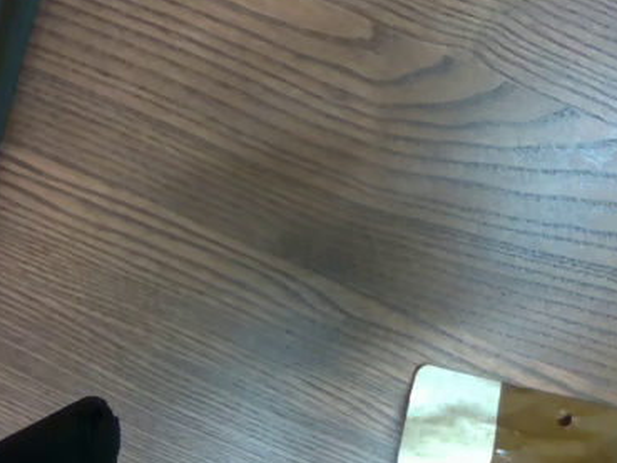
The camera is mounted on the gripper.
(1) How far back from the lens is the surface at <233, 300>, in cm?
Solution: 28.7 cm
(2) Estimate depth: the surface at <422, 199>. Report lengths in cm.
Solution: 26.0 cm
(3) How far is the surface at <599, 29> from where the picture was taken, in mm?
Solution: 233 mm
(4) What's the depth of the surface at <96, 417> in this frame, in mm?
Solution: 95 mm
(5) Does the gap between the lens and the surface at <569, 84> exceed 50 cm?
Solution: no
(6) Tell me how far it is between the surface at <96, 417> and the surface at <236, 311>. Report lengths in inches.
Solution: 7.6 in
